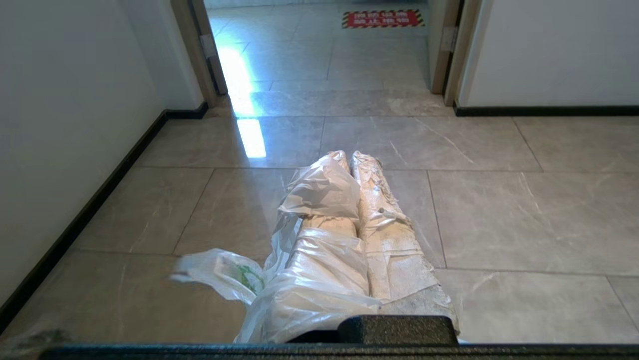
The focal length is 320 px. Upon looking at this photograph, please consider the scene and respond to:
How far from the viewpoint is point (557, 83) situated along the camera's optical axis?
1.272m

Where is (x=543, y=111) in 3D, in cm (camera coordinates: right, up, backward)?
(94.1, 29.7, -134.2)

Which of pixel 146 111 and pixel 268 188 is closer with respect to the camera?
pixel 268 188

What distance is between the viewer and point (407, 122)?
4.531ft

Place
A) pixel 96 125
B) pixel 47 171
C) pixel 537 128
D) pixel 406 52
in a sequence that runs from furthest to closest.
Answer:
1. pixel 406 52
2. pixel 537 128
3. pixel 96 125
4. pixel 47 171

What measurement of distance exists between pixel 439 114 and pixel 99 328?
4.608 ft

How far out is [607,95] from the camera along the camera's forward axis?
4.223 feet

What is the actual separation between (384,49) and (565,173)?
1.267m

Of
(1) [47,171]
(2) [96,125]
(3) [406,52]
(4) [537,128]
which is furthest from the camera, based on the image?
(3) [406,52]

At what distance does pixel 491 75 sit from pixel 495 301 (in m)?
0.899

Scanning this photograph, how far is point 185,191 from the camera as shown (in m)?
1.166

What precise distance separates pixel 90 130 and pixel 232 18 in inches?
76.17

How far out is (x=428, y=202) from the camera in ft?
3.445

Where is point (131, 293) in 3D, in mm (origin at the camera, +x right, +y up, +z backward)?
(-521, -307, -886)

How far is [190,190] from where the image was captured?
3.835 feet

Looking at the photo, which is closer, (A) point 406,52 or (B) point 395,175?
(B) point 395,175

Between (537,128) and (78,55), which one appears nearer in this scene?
(78,55)

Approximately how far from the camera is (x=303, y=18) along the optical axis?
2.533m

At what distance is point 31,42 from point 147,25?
459 millimetres

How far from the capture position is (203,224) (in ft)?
3.441

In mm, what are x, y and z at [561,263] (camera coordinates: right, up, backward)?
(650, -219, -859)

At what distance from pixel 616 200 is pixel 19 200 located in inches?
68.96

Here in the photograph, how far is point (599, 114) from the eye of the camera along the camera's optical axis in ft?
4.355
